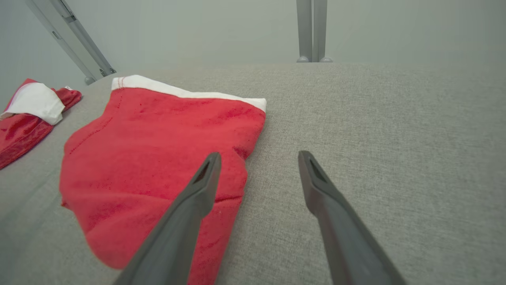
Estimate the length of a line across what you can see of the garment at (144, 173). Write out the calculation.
Real size ≈ 14.0 cm
Edge pixels: (64, 156), (242, 194)
Size in the image = √((242 − 64)² + (194 − 156)²) = 182 px
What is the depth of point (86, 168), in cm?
13.1
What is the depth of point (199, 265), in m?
0.110
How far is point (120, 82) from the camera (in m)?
0.196
